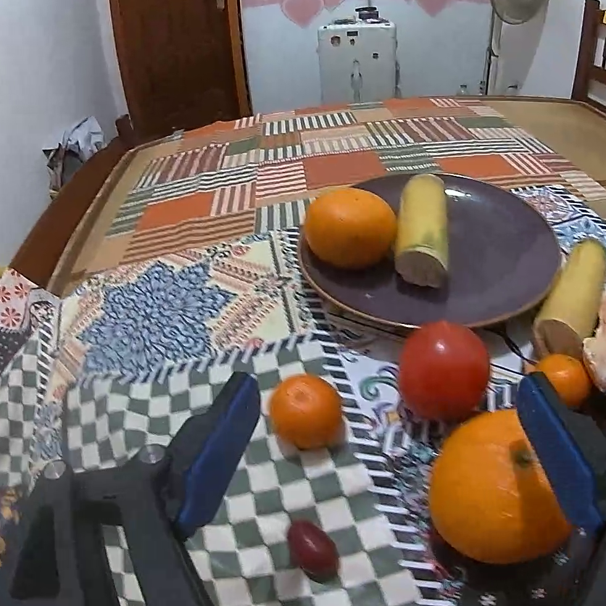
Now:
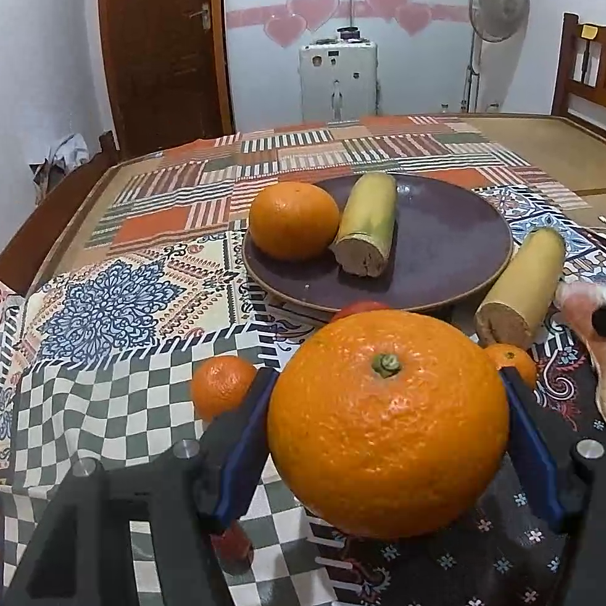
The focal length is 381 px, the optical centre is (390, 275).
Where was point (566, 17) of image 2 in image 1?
[588, 2]
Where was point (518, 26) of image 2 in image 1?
[538, 8]
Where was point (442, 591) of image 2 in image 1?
[512, 583]
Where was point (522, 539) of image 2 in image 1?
[575, 535]
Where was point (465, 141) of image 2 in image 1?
[489, 126]
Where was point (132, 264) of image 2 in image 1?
[174, 266]
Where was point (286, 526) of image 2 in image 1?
[369, 534]
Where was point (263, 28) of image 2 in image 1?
[280, 8]
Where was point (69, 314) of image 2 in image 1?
[111, 321]
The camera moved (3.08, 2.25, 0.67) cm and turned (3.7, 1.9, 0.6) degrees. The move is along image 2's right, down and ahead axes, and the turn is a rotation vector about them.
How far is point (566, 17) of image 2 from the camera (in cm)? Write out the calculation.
Same point in image 1: (588, 2)
Lens distortion: too large to triangulate
Depth ≈ 127.8 cm
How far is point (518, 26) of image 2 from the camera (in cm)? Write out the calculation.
Same point in image 1: (538, 8)
Lens distortion: too large to triangulate
Depth ≈ 155.5 cm
